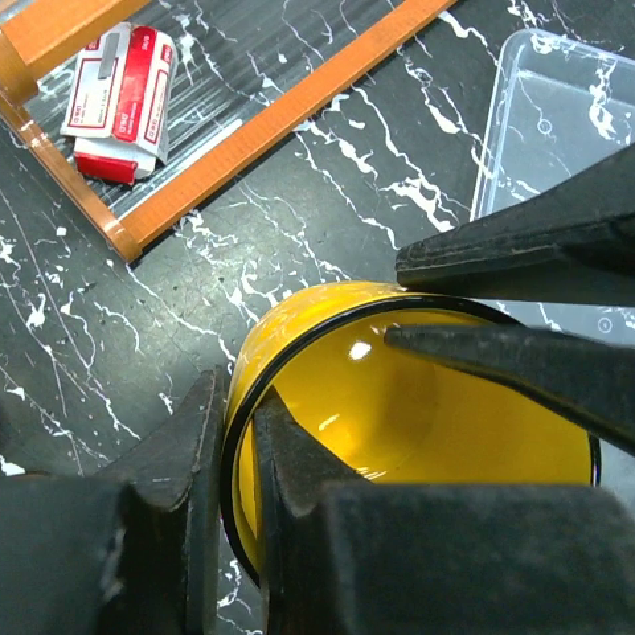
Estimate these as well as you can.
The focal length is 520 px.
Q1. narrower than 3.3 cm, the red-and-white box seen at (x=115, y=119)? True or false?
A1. false

